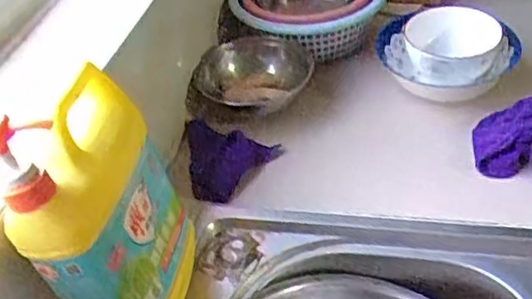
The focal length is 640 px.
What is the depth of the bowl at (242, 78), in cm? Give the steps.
Edge pixels: (188, 89), (315, 64)
True size ≈ 16.2 cm
Size in the image = √((315 − 188)² + (89 − 64)²) = 129 px
Distance from the camera = focal length × true size / size in the image = 640 × 16.2 / 129 = 80.4 cm
